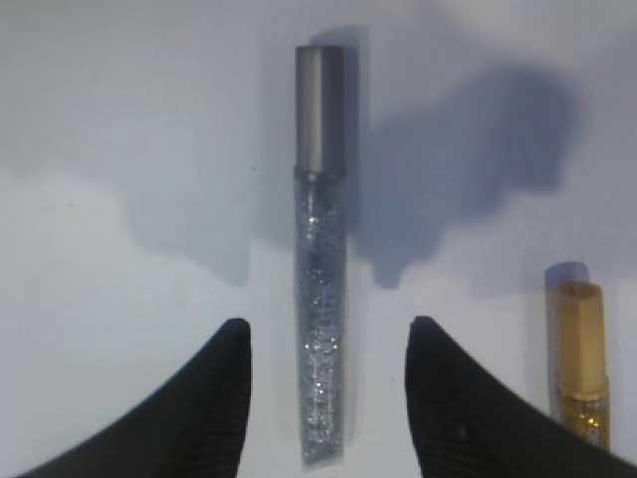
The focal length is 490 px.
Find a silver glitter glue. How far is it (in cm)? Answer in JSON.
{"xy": [321, 298], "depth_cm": 14.3}
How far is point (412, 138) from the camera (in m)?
0.132
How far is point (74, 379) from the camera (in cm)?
16.4
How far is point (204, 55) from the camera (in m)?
0.128
